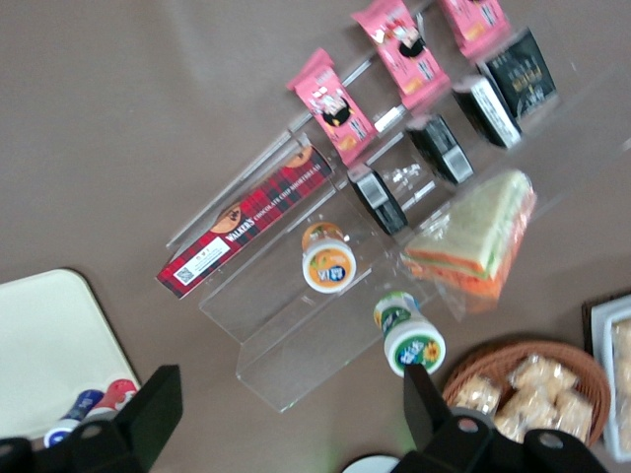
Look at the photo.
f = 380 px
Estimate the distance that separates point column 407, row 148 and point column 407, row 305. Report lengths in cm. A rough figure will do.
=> They're about 22 centimeters apart.
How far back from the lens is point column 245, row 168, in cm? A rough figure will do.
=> The depth is 52 centimeters.
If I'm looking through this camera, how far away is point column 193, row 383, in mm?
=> Point column 193, row 383 sits about 625 millimeters away.
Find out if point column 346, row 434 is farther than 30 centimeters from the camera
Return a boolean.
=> true
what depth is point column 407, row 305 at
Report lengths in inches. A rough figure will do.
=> I'd say 16 inches.
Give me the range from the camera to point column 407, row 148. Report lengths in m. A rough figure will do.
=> Around 0.51 meters.
